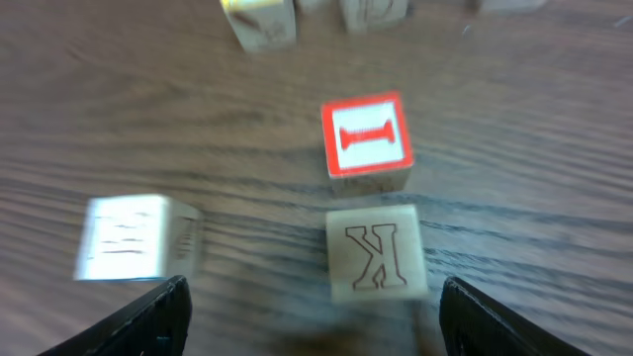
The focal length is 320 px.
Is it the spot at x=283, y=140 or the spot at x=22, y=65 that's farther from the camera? spot at x=22, y=65
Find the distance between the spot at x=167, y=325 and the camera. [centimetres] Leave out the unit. 8.1
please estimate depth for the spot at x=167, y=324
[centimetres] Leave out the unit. 8.1
